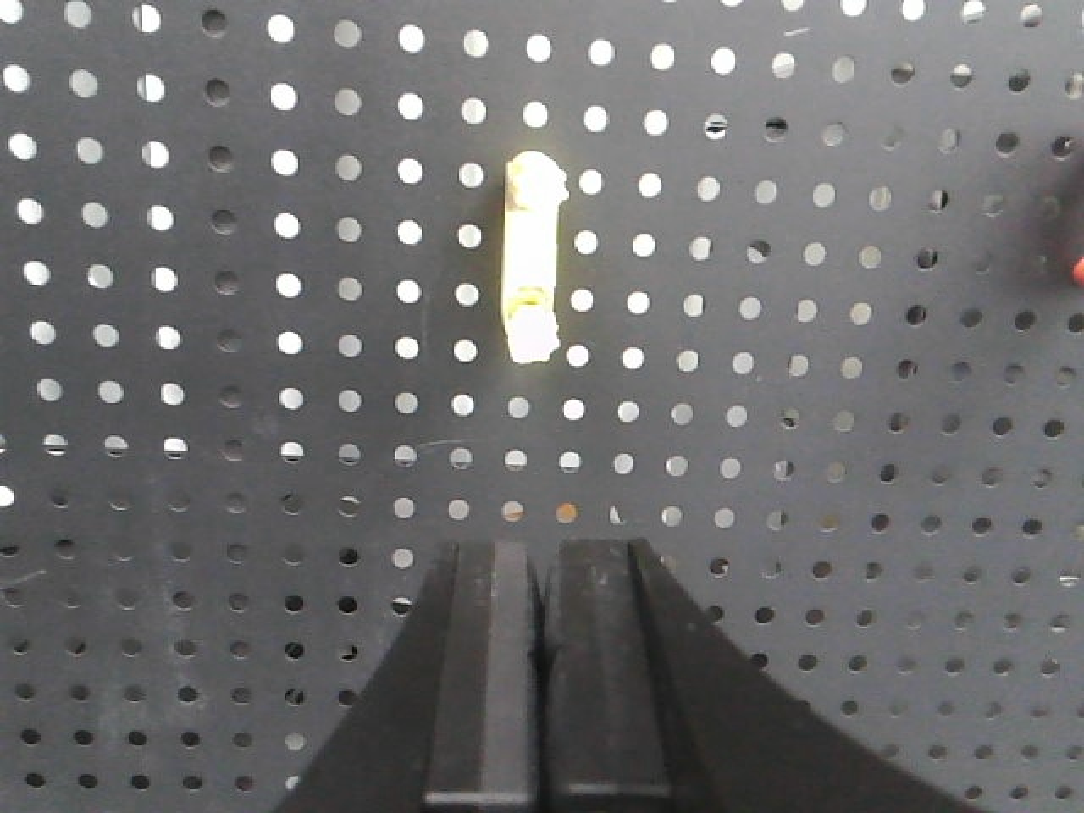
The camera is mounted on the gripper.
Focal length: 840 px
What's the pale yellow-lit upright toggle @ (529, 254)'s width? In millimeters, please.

13 millimeters

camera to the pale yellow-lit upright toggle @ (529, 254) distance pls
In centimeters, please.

21.0 centimeters

